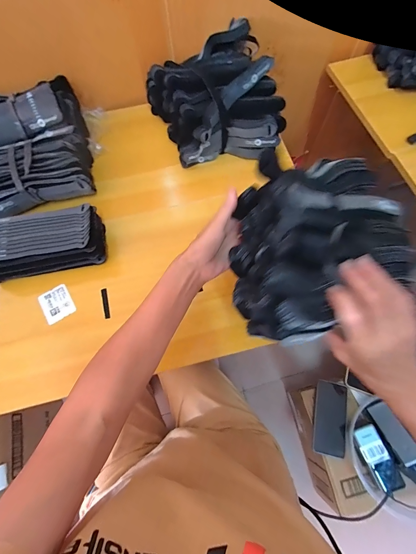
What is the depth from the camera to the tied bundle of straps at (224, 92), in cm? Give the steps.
Edges: (210, 36), (275, 146)
Actual size across the view ≈ 25.8 cm
Apparent size = √((275 − 210)² + (146 − 36)²) = 128 px
Focal length ≈ 280 px
Depth = focal length × actual size ÷ apparent size = 280 × 25.8 ÷ 128 = 56.4 cm
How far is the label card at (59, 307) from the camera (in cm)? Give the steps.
Edges: (42, 311), (71, 297)
Actual size across the view ≈ 5.5 cm
Apparent size = √((71 − 42)² + (311 − 297)²) = 32 px
Depth = focal length × actual size ÷ apparent size = 280 × 5.5 ÷ 32 = 48.1 cm
